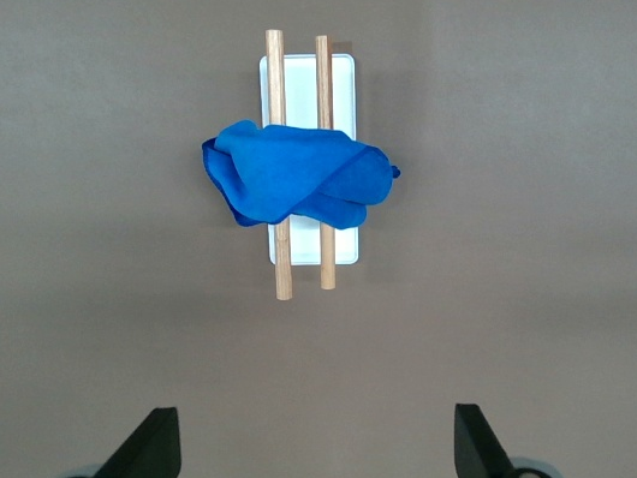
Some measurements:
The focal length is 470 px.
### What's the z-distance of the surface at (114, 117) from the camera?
0.552m.

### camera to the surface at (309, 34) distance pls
0.521m.

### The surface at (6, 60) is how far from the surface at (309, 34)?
0.345m.

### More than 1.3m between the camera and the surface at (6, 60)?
No.

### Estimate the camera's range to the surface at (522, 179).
0.536m.

